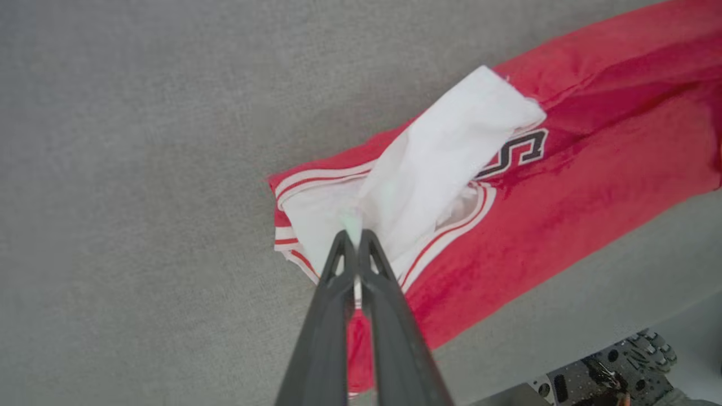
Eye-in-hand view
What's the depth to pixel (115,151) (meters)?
0.240
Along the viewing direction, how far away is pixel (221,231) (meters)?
0.234
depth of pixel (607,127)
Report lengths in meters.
0.235
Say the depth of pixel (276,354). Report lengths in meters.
0.240
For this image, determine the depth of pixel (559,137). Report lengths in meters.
0.225
